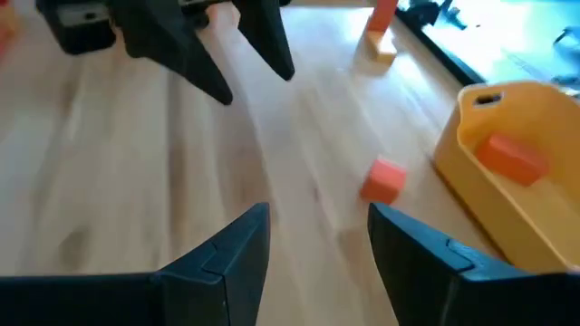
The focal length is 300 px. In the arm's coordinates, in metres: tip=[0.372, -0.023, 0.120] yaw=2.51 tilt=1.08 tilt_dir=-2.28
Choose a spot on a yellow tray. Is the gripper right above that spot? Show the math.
Yellow tray: at (546, 220)
Where the gripper would land: (284, 310)
Offset right in the image ≈ 0.263 m
Offset up in the image ≈ 0.092 m
Image right, in the arm's axes = (cos(yaw), sin(yaw)) = (cos(2.51), sin(2.51)) = (-0.807, 0.590)
Image up, in the arm's axes = (-sin(yaw), cos(yaw)) = (-0.590, -0.807)
Move = offset right × image right + offset up × image up = 0.263 × (-0.807, 0.590) + 0.092 × (-0.590, -0.807) = (-0.267, 0.081) m
Goal = tip + move = (0.372, -0.023) + (-0.267, 0.081) = (0.105, 0.058) m
Distance to move = √((-0.267)² + 0.081²) = 0.279 m
Lined up (within 0.02 m)? 0.279 ≥ 0.02, so no
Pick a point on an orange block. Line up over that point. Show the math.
Orange block: at (504, 155)
Where the gripper would land: (284, 310)
Offset right in the image ≈ 0.226 m
Offset up in the image ≈ 0.152 m
Image right, in the arm's axes = (cos(yaw), sin(yaw)) = (cos(2.51), sin(2.51)) = (-0.807, 0.590)
Image up, in the arm's axes = (-sin(yaw), cos(yaw)) = (-0.590, -0.807)
Move = offset right × image right + offset up × image up = 0.226 × (-0.807, 0.590) + 0.152 × (-0.590, -0.807) = (-0.272, 0.011) m
Goal = tip + move = (0.372, -0.023) + (-0.272, 0.011) = (0.100, -0.012) m
Distance to move = √((-0.272)² + 0.011²) = 0.272 m
Lined up to begin with (within 0.02 m)? 0.272 ≥ 0.02, so no
